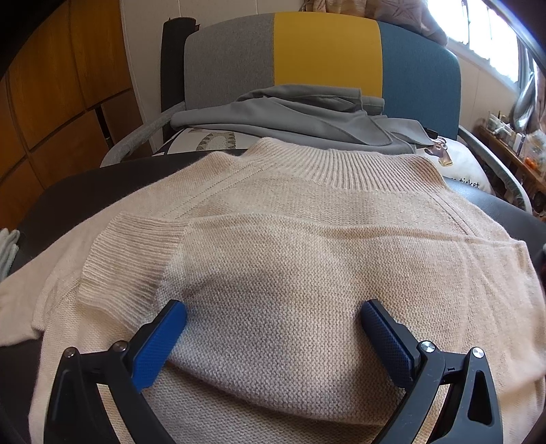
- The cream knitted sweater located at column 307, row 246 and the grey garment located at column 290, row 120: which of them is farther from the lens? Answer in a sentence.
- Out of the cream knitted sweater located at column 307, row 246 and the grey garment located at column 290, row 120, the one further from the camera is the grey garment.
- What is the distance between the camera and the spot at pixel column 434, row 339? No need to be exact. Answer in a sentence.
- The camera depth at the spot at pixel column 434, row 339 is 8 cm.
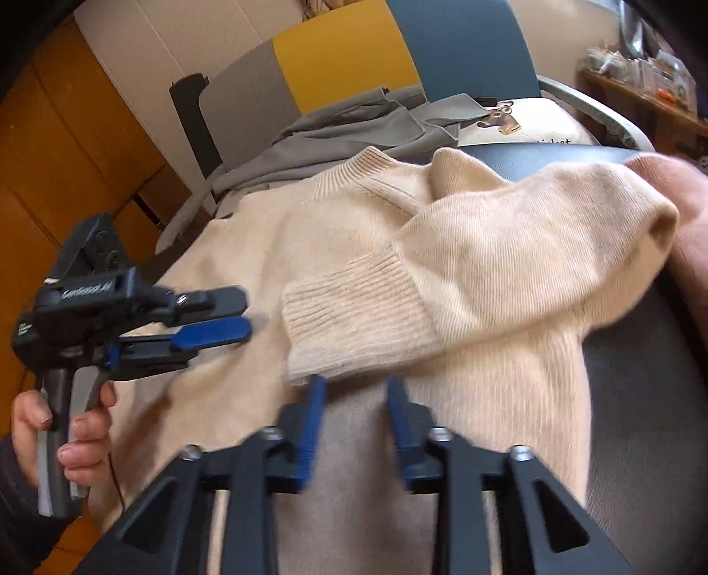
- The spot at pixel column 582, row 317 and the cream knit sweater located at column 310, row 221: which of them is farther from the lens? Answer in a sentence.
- Out of the spot at pixel column 582, row 317 and the cream knit sweater located at column 310, row 221, the one further from the camera is the cream knit sweater located at column 310, row 221.
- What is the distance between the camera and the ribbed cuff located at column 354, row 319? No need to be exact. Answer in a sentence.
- The camera depth at the ribbed cuff located at column 354, row 319 is 15 cm.
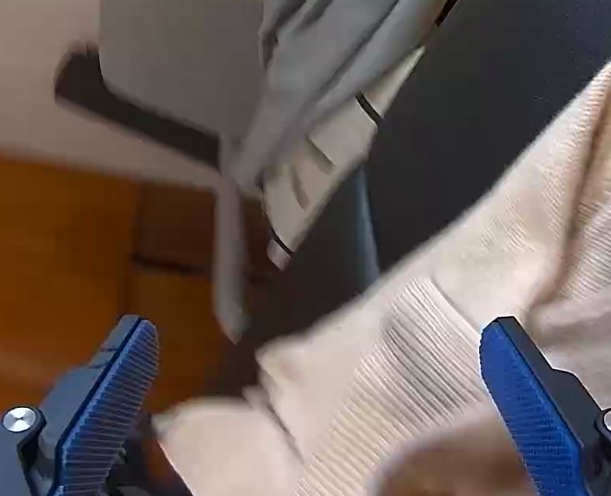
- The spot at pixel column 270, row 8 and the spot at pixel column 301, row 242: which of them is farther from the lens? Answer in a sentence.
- Out of the spot at pixel column 270, row 8 and the spot at pixel column 301, row 242, the one further from the camera is the spot at pixel column 270, row 8.
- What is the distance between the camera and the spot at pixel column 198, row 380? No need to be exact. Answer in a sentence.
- The camera depth at the spot at pixel column 198, row 380 is 128 cm.
